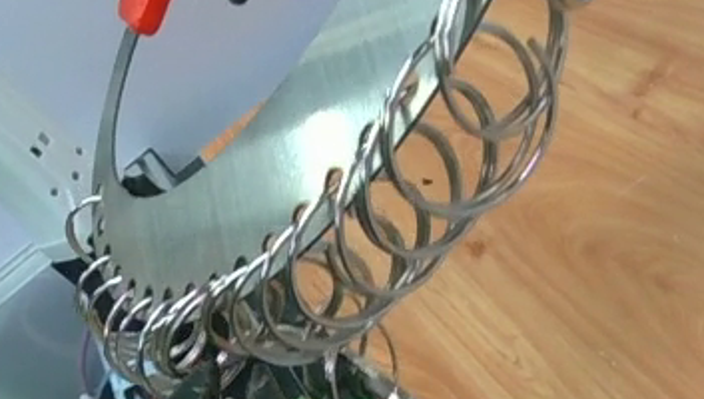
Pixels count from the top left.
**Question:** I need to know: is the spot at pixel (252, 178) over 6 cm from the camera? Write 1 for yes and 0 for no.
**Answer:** 1

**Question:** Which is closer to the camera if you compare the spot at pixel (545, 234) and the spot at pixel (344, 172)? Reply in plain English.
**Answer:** The spot at pixel (344, 172) is closer to the camera.

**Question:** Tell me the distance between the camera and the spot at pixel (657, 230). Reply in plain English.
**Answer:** Around 53.2 cm.

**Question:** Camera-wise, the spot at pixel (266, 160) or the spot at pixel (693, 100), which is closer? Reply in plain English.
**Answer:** The spot at pixel (266, 160), I think.

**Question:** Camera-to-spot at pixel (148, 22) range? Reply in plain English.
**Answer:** 17.3 cm, roughly.

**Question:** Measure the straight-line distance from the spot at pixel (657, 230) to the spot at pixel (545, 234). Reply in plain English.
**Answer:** I get 6.9 cm.

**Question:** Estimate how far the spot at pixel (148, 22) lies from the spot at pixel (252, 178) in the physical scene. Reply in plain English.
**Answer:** Approximately 6.2 cm.

